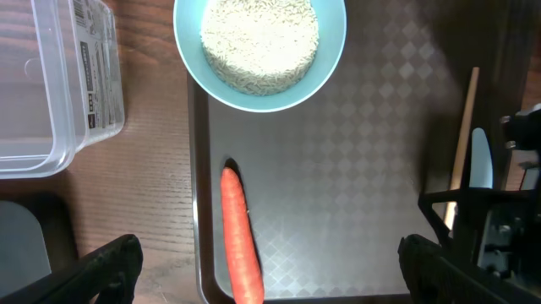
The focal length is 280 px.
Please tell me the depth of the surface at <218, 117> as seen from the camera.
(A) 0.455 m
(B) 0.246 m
B

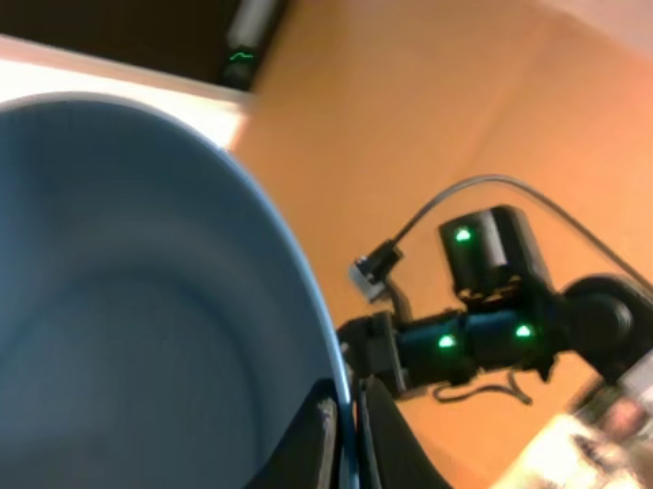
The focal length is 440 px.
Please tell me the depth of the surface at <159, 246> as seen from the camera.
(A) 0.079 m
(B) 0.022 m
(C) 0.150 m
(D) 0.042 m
C

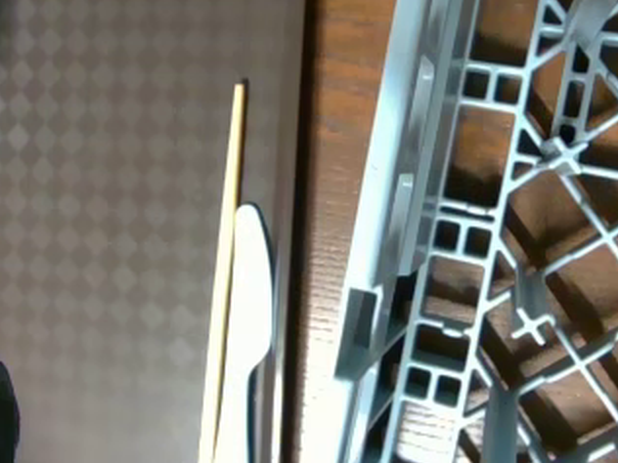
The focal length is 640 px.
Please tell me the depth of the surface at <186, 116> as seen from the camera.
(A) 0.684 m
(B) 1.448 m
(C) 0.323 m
C

